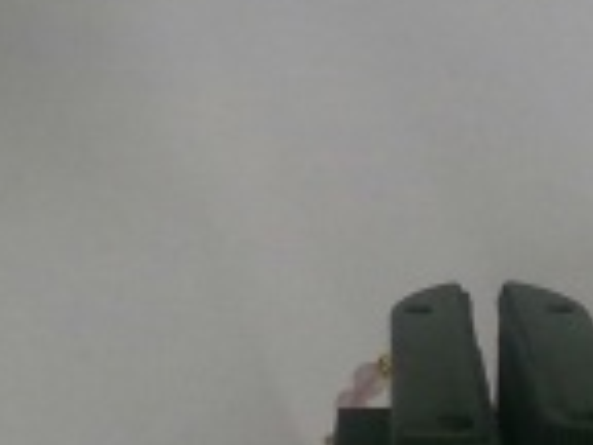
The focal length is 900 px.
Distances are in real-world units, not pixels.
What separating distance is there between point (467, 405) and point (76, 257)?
10.9 centimetres

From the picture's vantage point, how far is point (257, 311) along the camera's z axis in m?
0.16

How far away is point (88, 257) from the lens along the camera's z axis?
0.17 metres

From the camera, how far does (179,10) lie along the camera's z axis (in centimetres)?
19.6

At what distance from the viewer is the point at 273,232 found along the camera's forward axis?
0.560 feet

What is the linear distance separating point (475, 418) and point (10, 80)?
0.467 feet

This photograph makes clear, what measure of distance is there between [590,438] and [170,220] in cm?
11.5

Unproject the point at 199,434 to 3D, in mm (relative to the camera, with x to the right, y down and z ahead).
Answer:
(-16, 37, 153)

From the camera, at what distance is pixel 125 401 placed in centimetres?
15.6

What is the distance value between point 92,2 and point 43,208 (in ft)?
0.16

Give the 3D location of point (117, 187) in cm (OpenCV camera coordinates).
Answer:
(-3.4, -0.6, 17.6)

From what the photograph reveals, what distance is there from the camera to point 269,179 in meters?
0.18

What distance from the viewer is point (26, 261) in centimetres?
17.0

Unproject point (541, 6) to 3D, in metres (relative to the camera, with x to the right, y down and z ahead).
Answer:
(0.053, -0.047, 0.194)

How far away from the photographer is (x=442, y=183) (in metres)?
0.17

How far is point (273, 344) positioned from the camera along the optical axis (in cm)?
16.0
